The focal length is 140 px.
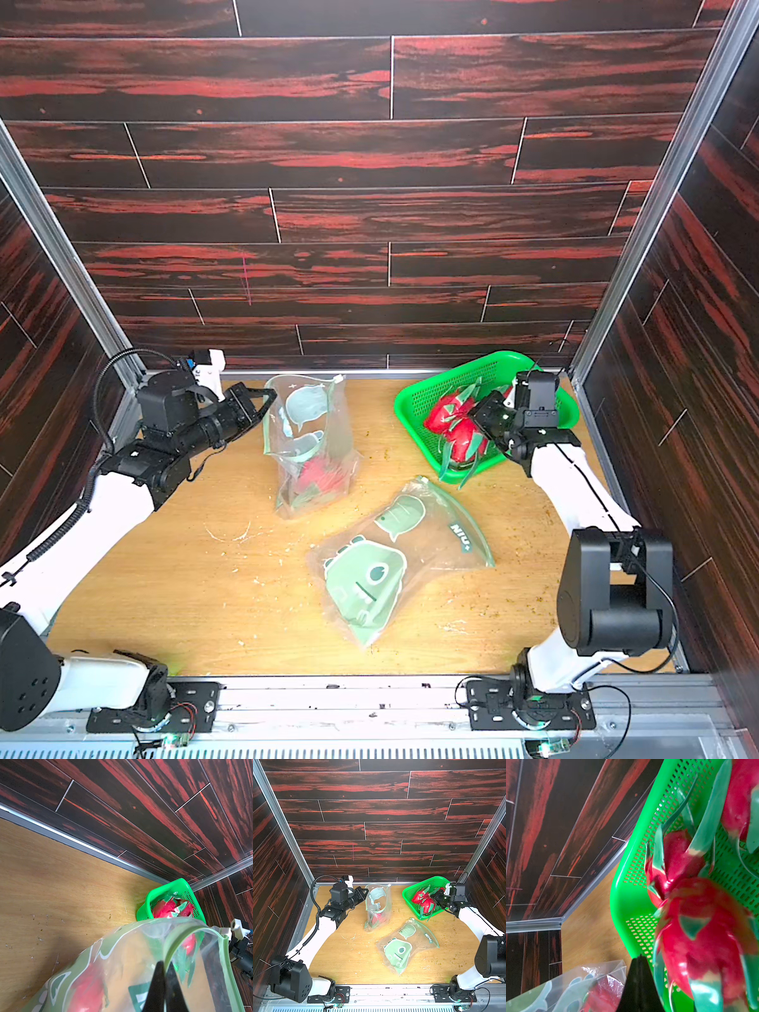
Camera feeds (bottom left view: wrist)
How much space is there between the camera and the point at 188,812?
38.6 centimetres

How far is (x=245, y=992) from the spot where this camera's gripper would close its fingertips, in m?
0.774

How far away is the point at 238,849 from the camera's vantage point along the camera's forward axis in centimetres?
54.8

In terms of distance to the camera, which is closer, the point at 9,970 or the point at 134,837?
the point at 9,970

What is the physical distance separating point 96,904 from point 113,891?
0.074 m

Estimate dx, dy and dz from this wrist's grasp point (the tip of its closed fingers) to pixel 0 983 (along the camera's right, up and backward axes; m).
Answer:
(-0.217, -0.094, -0.189)

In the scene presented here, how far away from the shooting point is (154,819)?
0.413m

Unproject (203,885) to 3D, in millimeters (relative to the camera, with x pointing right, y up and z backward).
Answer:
(463, -2, -771)

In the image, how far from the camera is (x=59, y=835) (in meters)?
0.453

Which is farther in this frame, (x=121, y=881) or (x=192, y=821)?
(x=121, y=881)

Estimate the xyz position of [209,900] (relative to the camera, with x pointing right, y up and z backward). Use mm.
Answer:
(480, -79, -733)

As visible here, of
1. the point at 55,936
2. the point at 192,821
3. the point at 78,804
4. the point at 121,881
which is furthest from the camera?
the point at 121,881

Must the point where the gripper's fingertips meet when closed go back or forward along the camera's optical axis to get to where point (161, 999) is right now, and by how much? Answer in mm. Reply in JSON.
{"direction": "back", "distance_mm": 29}

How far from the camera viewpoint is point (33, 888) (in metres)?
0.365

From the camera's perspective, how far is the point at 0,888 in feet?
1.096

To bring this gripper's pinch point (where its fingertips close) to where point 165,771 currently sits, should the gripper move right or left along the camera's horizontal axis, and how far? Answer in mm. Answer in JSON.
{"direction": "right", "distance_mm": 62}

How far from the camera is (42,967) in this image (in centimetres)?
31.5

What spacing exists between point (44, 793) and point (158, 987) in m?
0.417

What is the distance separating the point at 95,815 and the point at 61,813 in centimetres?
7.8

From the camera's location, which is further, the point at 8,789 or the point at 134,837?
the point at 134,837

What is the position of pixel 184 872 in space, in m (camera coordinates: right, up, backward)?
(0.303, 0.063, -0.693)

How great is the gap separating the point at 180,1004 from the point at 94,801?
0.404 metres

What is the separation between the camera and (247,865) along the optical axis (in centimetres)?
61.0

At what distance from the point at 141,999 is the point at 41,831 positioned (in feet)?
1.424

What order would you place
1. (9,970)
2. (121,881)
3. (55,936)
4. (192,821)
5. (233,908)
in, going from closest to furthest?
(9,970) < (55,936) < (192,821) < (121,881) < (233,908)

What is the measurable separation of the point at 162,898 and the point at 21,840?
0.435 metres

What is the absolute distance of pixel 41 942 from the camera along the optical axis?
331mm
